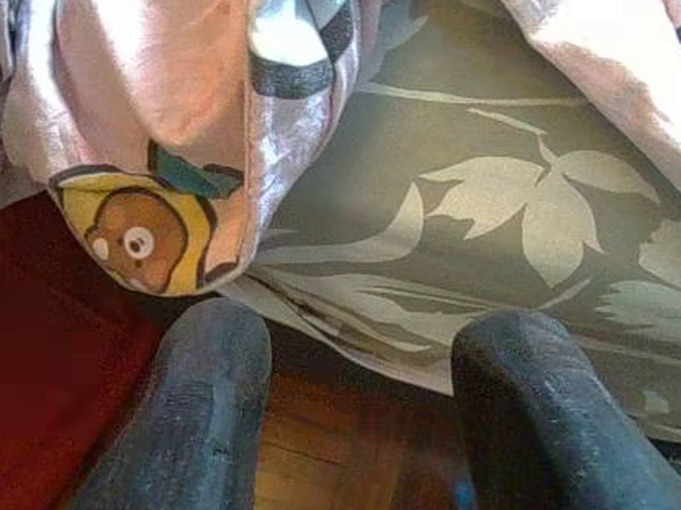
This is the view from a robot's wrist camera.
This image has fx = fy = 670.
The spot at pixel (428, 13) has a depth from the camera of 269 mm.
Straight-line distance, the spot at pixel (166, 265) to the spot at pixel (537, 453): 217 mm.
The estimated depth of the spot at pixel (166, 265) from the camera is 264 mm.
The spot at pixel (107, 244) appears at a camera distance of 272 mm.
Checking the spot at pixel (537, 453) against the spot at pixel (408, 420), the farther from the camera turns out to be the spot at pixel (408, 420).
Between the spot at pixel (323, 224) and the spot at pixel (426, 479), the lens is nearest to the spot at pixel (323, 224).
